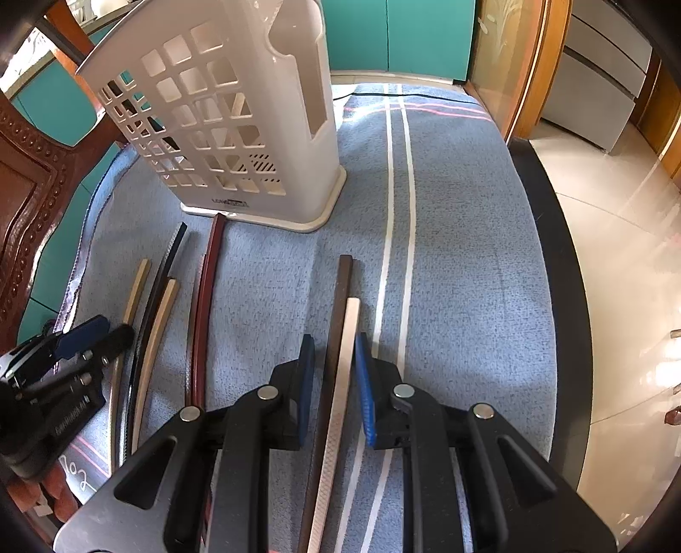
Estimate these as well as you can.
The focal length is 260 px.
From where the picture was taken, pixel (467, 71) is about 0.95 m away.
Pixel (138, 346) and pixel (290, 88) sit about 0.18 m from each other.
The vector from pixel (180, 185) to pixel (424, 131) has a length of 0.19 m.
With pixel (290, 88) set to zero depth, pixel (172, 340) sits at 0.06 m.
distance from pixel (467, 71) to pixel (518, 335) is roughly 1.54 m
